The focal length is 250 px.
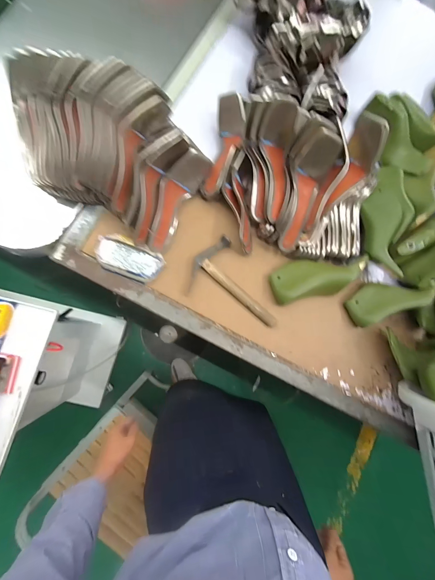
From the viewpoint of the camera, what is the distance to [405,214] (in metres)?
0.574

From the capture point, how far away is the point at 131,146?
18.86 inches

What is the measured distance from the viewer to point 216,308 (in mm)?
580

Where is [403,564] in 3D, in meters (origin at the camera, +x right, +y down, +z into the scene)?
(0.785, 1.156, 1.061)

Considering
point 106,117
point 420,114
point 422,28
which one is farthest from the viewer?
point 422,28

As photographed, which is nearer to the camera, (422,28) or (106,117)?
(106,117)

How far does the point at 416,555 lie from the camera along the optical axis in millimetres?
1027

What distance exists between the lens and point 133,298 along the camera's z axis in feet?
1.815

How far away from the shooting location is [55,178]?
1.614 feet

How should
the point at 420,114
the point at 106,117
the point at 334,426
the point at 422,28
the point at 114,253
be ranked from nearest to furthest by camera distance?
the point at 106,117 < the point at 114,253 < the point at 420,114 < the point at 422,28 < the point at 334,426

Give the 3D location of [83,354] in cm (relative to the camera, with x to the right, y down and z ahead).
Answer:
(-59.3, 28.5, 113.2)

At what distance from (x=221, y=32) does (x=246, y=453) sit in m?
1.063

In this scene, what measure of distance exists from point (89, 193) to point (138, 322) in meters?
0.792

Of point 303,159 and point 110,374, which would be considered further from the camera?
point 110,374

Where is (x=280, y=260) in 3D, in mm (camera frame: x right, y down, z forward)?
(150, -70, 607)

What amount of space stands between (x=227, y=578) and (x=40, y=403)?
33.39 inches

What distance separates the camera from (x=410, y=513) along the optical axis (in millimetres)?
1059

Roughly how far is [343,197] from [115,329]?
1.053 metres

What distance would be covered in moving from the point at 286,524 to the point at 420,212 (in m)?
0.668

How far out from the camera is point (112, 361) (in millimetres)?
1163

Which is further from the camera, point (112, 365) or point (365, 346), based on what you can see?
point (112, 365)

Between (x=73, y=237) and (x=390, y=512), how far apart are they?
163.7 centimetres

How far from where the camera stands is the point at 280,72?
22.64 inches
